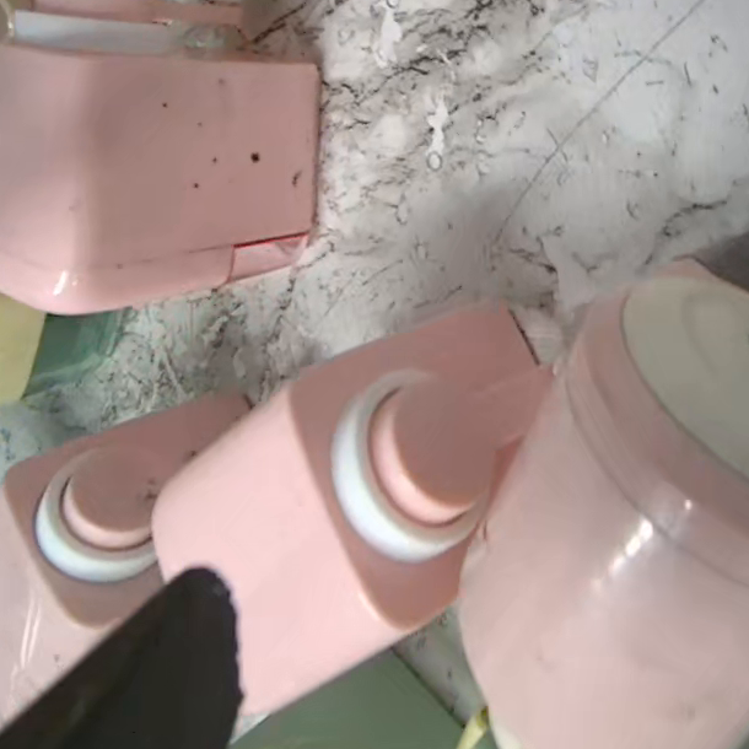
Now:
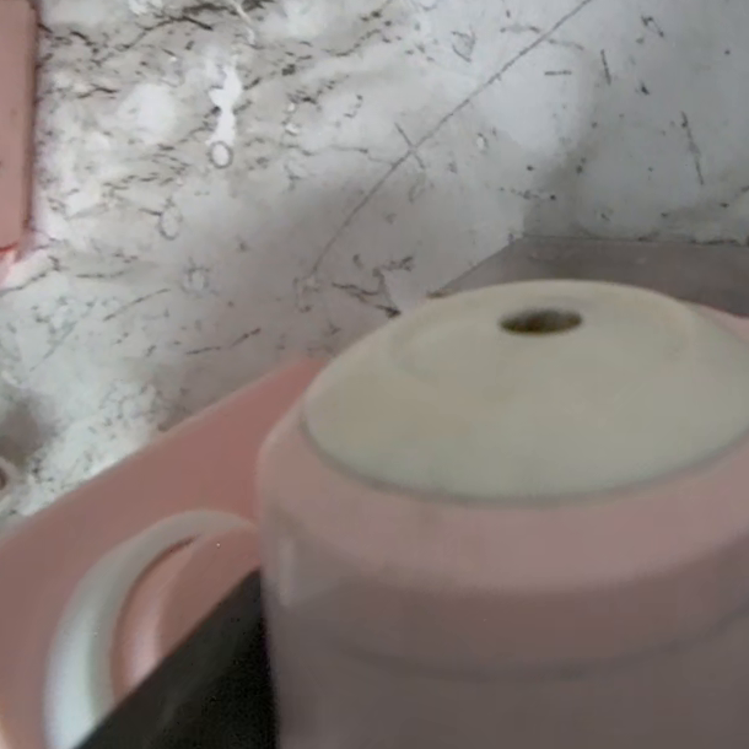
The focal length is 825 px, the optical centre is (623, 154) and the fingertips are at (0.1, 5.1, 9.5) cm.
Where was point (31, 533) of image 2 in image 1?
[322, 370]
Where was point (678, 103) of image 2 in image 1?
[740, 97]
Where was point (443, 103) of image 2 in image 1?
[579, 112]
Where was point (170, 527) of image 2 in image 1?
[397, 377]
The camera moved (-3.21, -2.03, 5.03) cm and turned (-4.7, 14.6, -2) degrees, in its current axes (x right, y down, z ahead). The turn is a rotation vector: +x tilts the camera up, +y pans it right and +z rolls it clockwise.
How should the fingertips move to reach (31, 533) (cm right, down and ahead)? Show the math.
In image 1: (322, 370)
Lens distortion: small
With the camera's turn undone = (322, 370) rotated by (4.7, -14.6, 2) degrees = (54, 308)
Shift in y = 308 − 533 = -225 px
Pixels from centre = 308 − 154 = 154 px
Depth = (focal length × move down − pixels from centre × move ahead) / shift = (825 × (-2.03) − 154 × 5.03) / (-225) = (-1674.75 − 774.62) / (-225) = -2449.37 / (-225) = 10.9 cm
Right of the camera ≈ -7.9 cm
Down from the camera ≈ 4.6 cm
From the fingertips = (right, down, depth) − fingertips = (-7.9, 4.6, 10.9) − (0.1, 5.1, 9.5) = (-8.0, -0.5, 1.4) cm
Between the fingers? no
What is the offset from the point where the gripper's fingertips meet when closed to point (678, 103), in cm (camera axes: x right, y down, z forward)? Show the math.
In image 1: (740, 97)
Lens distortion: small
With the camera's turn undone = (740, 97) rotated by (4.7, -14.6, 2) degrees = (532, 29)
Shift in x = 532 − 678 = -146 px
Pixels from centre = 532 − 623 = -91 px
Depth = (focal length × move right − pixels from centre × move ahead) / shift = (825 × (-3.21) − (-91) × 5.03) / (-146) = (-2648.25 − (-457.73)) / (-146) = -2190.52 / (-146) = 15.0 cm
Right of the camera = (x − centre x) × depth / focal length = (678 − 623) × 15.0 / 825 = 1.0 cm
Down from the camera = (y − centre y) × depth / focal length = (103 − 154) × 15.0 / 825 = -0.9 cm
From the fingertips = (right, down, depth) − fingertips = (1.0, -0.9, 15.0) − (0.1, 5.1, 9.5) = (0.9, -6.0, 5.5) cm
Between the fingers? no
